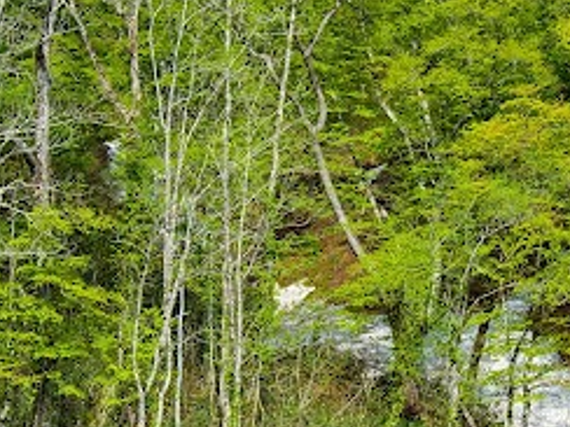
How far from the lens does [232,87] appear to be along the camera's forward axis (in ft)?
143

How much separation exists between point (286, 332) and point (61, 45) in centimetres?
1172

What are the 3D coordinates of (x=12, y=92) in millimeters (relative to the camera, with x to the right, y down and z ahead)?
(-7830, -3478, 42457)

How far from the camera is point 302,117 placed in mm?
47312

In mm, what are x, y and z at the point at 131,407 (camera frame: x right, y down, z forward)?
(-4221, 5353, 40130)

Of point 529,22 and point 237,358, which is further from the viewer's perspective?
point 529,22

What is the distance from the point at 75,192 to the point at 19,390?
6.03m

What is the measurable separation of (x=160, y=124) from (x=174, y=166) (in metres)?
1.23

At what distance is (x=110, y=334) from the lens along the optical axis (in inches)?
1576

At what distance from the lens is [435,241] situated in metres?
40.7

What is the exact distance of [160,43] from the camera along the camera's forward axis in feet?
145

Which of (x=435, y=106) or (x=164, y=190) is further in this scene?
(x=435, y=106)

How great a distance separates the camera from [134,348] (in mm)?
35728

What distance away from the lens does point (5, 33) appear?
40974 mm

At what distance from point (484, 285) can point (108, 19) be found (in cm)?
1480

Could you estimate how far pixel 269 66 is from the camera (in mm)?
44561

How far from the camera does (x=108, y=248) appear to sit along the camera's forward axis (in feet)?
146

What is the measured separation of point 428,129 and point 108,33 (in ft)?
37.3

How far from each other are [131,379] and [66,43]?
1307cm

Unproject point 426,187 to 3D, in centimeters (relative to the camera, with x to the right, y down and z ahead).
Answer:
(430, -77, 4439)

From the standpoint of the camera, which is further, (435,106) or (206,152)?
(435,106)
